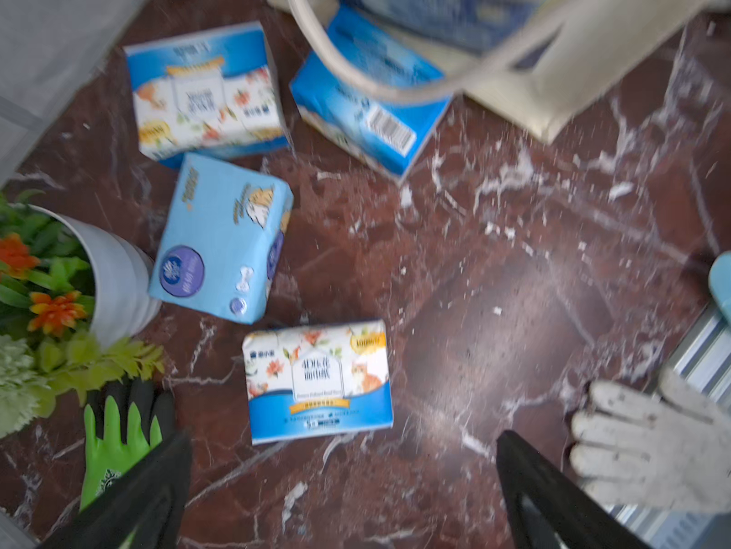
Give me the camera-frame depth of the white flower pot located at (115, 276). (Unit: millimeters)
The white flower pot located at (115, 276) sits about 242mm away.
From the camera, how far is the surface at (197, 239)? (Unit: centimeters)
Depth: 28.0cm.
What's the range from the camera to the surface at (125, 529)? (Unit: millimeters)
The surface at (125, 529) sits about 65mm away.
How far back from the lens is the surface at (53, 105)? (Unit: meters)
It's roughly 0.331m from the lens.
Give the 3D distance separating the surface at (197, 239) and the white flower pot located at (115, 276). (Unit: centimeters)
6.9cm or so.
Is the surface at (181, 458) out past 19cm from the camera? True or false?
false
